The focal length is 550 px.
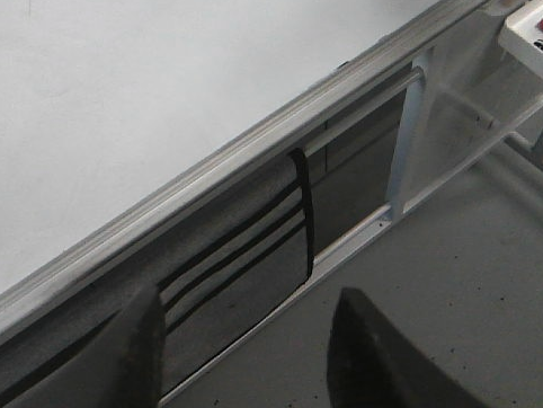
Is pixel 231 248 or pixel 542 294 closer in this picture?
pixel 231 248

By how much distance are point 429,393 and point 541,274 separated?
3.887 ft

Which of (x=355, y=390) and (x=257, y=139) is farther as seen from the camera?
(x=257, y=139)

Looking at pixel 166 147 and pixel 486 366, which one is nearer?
pixel 166 147

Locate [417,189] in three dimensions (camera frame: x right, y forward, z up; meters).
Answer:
(0.190, 0.736, 0.019)

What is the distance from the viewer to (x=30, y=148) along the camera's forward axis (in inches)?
11.02

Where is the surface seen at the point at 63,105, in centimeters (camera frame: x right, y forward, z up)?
(-10.7, 28.1, 5.1)

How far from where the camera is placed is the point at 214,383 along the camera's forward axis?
1.08 metres

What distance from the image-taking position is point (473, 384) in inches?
41.38

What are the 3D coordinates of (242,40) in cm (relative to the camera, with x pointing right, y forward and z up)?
(-1.7, 31.7, 9.5)

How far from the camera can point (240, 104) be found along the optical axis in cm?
33.1

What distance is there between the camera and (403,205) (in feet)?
2.43

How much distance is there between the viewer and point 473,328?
1.10m

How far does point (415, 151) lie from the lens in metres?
0.62

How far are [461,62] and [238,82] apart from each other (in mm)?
300

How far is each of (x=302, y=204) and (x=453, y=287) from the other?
0.73 m

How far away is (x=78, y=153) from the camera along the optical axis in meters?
0.29

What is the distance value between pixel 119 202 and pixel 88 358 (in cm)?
24.3

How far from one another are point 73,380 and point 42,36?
232mm

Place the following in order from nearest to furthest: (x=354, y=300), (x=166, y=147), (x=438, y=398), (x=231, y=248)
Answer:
(x=438, y=398), (x=354, y=300), (x=166, y=147), (x=231, y=248)

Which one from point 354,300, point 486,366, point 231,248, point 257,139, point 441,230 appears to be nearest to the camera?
point 354,300

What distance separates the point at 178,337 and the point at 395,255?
0.73 metres

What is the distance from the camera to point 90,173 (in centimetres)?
30.1
